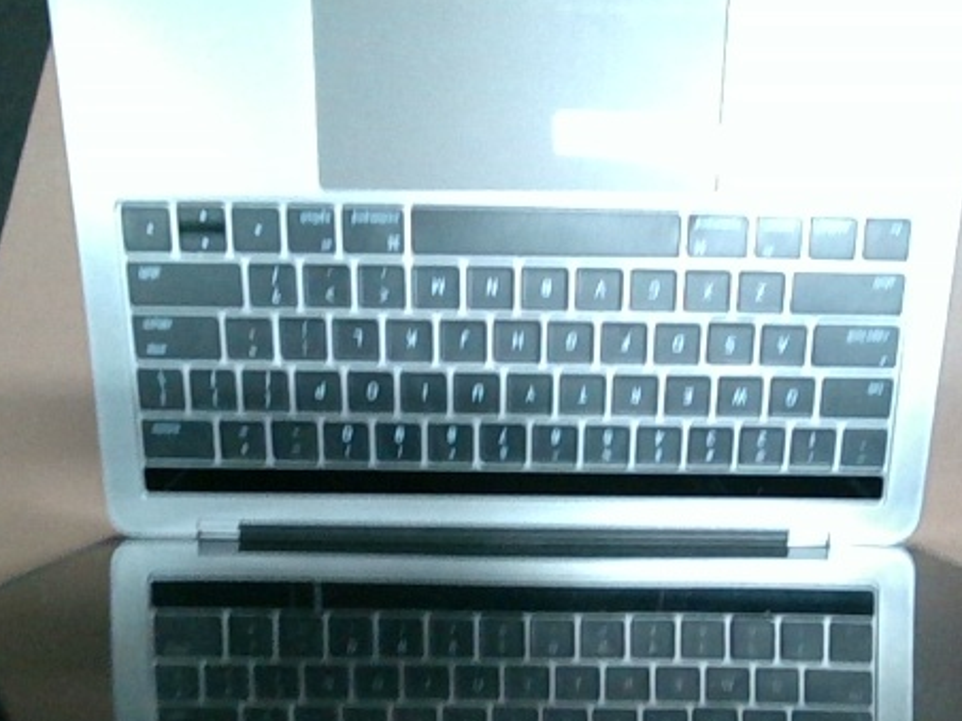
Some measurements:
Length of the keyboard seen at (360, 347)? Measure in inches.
10.6
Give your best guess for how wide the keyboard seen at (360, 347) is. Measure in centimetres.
9.4
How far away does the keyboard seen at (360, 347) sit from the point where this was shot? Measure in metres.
0.289
